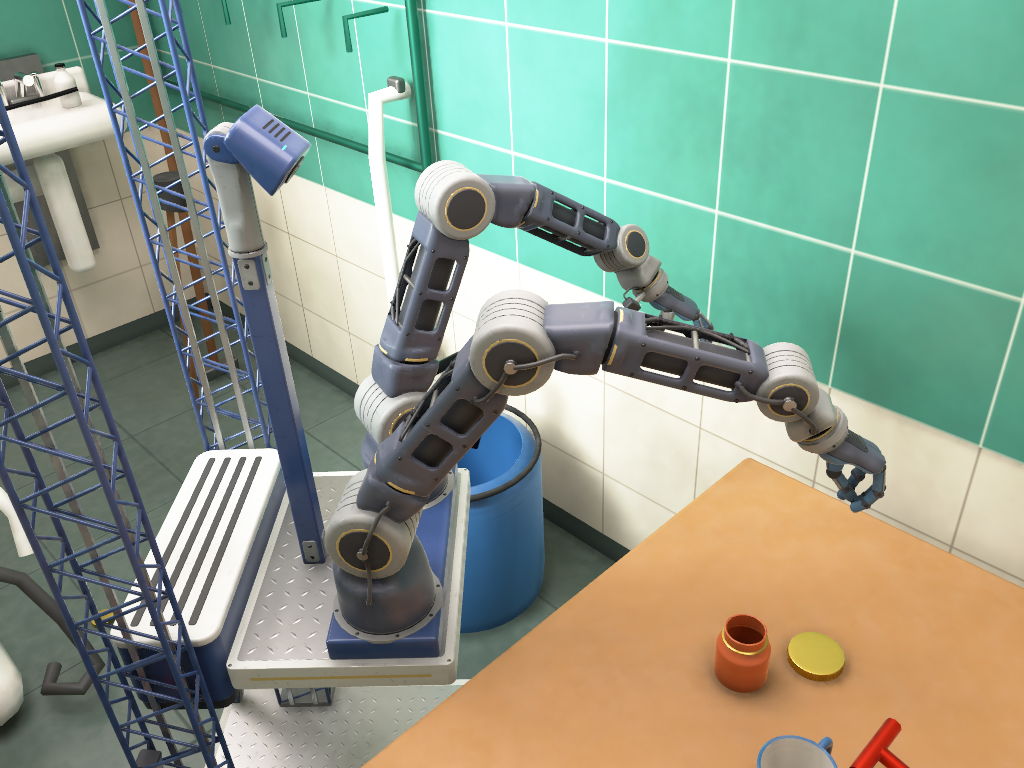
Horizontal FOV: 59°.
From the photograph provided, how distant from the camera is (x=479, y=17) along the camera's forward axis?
211.1cm

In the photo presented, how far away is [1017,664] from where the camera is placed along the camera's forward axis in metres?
1.24

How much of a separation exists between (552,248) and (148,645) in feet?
4.60

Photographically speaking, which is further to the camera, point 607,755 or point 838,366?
point 838,366

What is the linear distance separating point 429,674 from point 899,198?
1.11 metres

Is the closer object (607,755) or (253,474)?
(607,755)

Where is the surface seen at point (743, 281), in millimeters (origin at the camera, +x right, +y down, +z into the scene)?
(481, -213, 1874)

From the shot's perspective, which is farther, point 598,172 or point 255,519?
point 598,172

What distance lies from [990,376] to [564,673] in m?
0.92

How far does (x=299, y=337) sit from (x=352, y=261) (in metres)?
0.66

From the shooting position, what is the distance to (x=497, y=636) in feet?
7.93

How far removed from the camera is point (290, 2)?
2.41m

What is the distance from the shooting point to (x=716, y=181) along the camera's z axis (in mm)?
1820

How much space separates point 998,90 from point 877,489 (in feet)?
2.28

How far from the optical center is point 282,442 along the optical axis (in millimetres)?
1327

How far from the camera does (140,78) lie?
3.52 m

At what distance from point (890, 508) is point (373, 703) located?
1.20m

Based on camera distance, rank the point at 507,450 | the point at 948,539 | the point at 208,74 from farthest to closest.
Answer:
the point at 208,74, the point at 507,450, the point at 948,539

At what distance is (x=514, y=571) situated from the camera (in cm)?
237.3

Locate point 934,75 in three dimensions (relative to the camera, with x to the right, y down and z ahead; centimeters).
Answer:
(67.3, -49.1, 143.5)

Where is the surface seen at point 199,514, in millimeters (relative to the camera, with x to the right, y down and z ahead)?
(-514, 215, 1483)

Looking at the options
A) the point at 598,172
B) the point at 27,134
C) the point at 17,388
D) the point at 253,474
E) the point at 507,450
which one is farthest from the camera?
the point at 17,388

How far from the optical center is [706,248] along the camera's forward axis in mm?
1909
